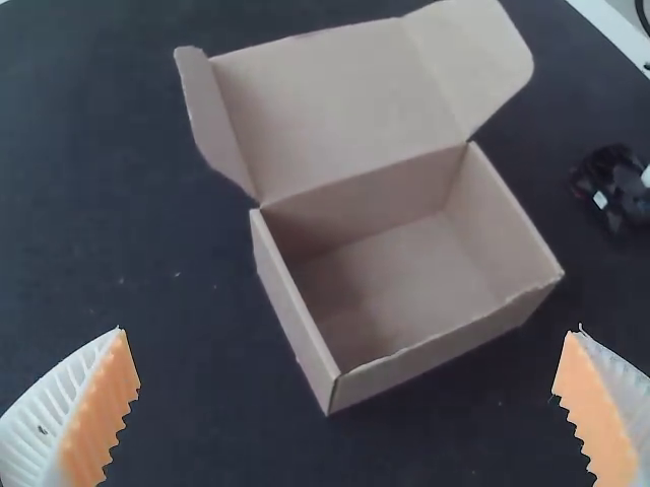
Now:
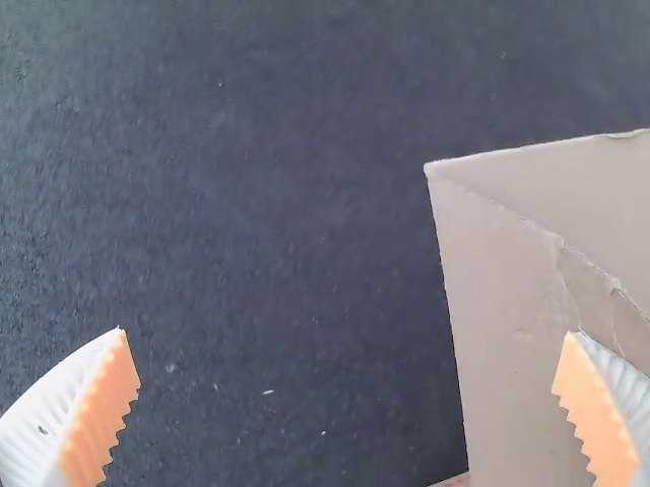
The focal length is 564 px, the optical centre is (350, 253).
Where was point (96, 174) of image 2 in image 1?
[57, 204]
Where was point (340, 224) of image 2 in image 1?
[195, 182]
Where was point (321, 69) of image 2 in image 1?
[166, 114]
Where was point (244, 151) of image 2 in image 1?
[134, 167]
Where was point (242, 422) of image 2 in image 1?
[166, 296]
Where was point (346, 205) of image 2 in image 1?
[196, 173]
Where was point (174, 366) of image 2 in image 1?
[122, 280]
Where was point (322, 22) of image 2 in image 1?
[161, 91]
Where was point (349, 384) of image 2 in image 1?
[222, 257]
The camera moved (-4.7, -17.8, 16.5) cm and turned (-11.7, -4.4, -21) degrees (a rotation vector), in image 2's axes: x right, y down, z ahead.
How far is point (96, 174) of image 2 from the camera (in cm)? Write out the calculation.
Same point in image 1: (57, 204)
Lens distortion: too large to triangulate
Depth ~ 27.3 cm
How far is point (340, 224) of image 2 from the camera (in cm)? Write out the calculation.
Same point in image 1: (195, 182)
Lens distortion: too large to triangulate
Depth ~ 28.9 cm
